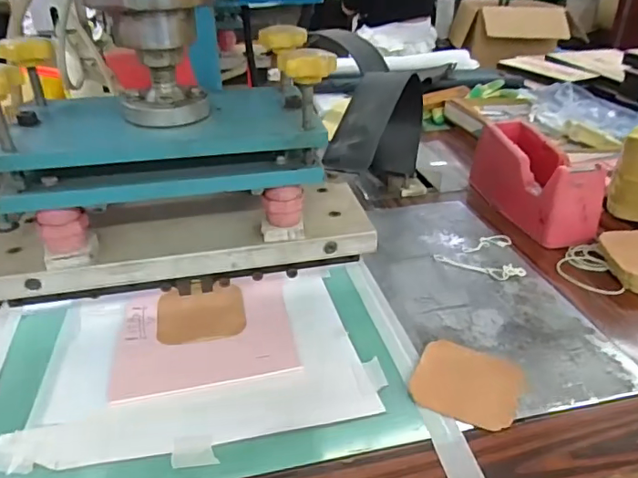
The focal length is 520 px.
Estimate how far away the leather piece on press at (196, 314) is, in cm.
49.5
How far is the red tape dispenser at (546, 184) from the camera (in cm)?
65.8
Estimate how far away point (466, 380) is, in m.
0.412
